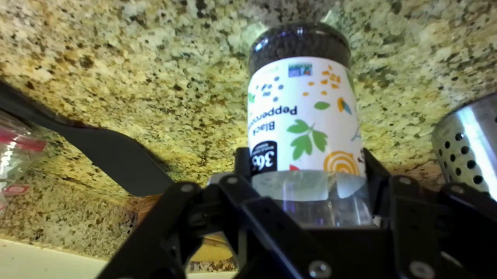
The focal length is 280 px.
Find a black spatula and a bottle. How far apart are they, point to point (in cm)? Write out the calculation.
Black spatula: at (113, 150), depth ~ 37.5 cm
Bottle: at (303, 121), depth ~ 13.6 cm
Difference in the image plane ~ 20.7 cm
Depth difference = 37.5 - 13.6 = 23.9 cm
Distance = sqrt(difference in the image plane**2 + depth difference**2) = sqrt(20.7**2 + 23.9**2) = 31.6 cm
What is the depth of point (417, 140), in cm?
34.3
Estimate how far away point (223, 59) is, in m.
0.248
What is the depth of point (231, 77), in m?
0.266
